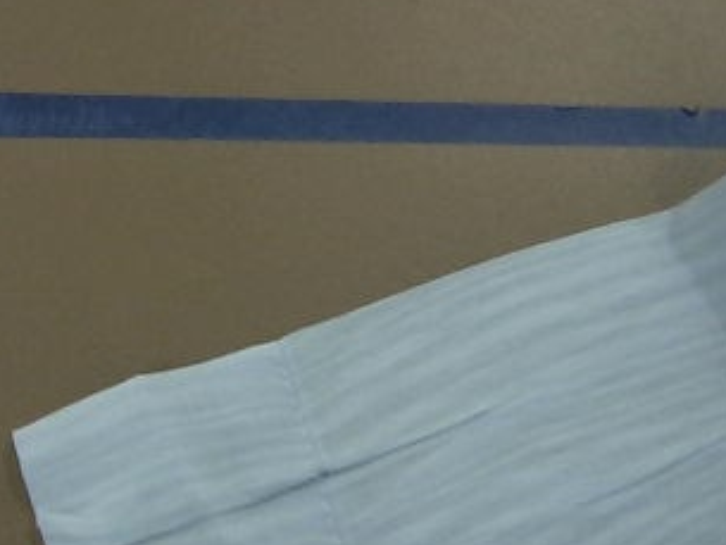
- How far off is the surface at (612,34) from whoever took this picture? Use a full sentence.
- From the viewpoint of this photo, the surface at (612,34) is 250 millimetres away.
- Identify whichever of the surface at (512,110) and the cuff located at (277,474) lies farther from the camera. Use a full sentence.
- In terms of distance to the camera, between the surface at (512,110) and the cuff located at (277,474) the larger belongs to the surface at (512,110).
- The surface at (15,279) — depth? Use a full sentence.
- The surface at (15,279) has a depth from the camera of 198 millimetres.
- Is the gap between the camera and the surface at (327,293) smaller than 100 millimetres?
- no
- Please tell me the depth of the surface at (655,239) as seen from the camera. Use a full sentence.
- In this image, the depth of the surface at (655,239) is roughly 230 millimetres.
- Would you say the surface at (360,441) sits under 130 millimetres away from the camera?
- no
